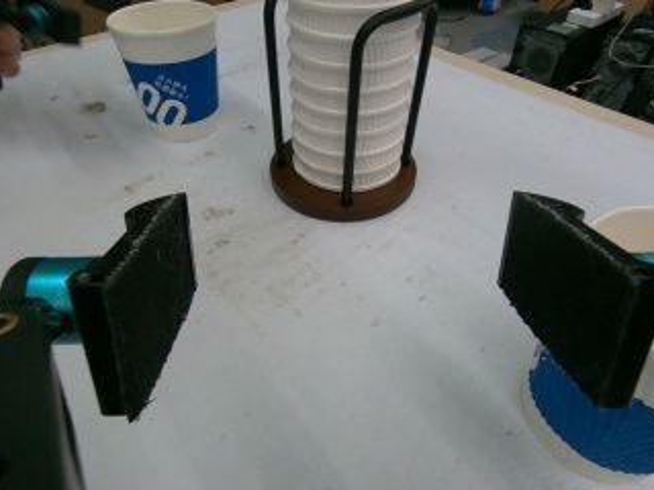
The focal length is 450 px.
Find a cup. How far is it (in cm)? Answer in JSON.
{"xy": [160, 47], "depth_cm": 31.2}
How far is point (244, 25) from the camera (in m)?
0.581
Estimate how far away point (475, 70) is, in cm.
47.2
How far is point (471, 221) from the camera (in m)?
0.296
